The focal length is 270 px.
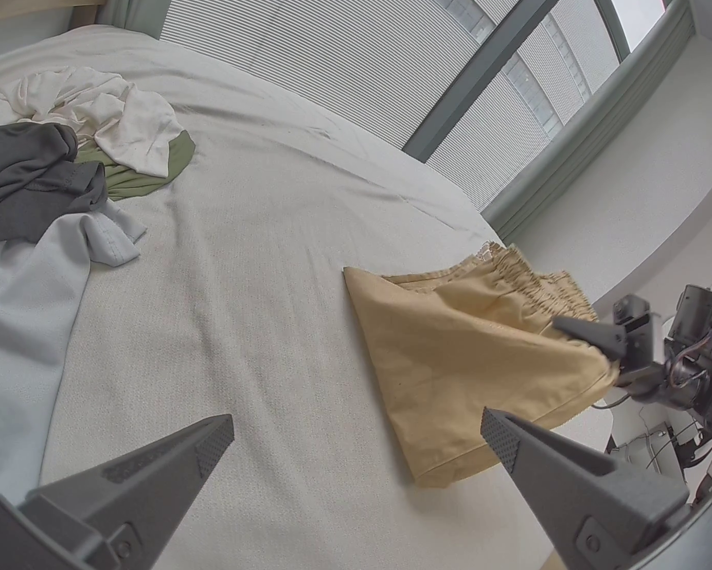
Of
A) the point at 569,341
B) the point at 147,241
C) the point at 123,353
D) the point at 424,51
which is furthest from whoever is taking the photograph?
the point at 424,51

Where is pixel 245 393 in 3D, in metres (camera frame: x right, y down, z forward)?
(-0.083, 0.081, 0.183)

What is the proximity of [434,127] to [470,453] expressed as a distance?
1474mm

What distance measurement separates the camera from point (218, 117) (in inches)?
16.24

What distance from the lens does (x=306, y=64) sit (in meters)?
0.933

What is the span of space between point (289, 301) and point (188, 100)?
1.525ft

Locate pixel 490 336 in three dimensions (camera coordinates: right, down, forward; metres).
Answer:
(0.111, 0.043, 0.205)

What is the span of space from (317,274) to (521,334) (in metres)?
0.223

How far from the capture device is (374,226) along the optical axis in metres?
0.470

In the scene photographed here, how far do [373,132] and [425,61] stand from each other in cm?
45.4

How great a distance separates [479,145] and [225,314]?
5.367 feet

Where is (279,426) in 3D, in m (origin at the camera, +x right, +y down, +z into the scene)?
(-0.058, 0.107, 0.183)

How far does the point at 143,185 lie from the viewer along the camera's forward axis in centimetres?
23.3

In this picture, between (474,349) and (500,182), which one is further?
(500,182)

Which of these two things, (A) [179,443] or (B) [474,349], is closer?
(A) [179,443]

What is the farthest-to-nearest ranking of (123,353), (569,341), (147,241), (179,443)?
(147,241)
(569,341)
(123,353)
(179,443)

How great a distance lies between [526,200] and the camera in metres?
1.590

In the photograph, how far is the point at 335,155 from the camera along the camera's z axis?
1.948 ft

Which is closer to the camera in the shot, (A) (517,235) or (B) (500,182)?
(B) (500,182)

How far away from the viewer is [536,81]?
1.078 m

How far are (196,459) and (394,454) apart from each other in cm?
20.2

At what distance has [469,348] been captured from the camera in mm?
214

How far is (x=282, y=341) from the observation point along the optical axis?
232 millimetres
